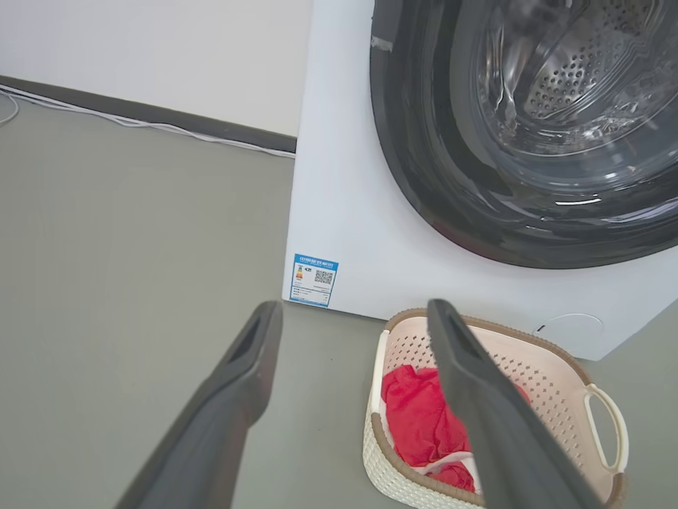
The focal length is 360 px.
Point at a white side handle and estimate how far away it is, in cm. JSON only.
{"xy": [594, 391], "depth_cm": 47.0}
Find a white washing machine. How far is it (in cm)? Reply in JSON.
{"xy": [554, 143], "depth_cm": 43.5}
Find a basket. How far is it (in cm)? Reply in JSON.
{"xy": [531, 359], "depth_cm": 53.5}
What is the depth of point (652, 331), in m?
0.79
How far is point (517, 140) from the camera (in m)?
0.43
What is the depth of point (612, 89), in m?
0.39
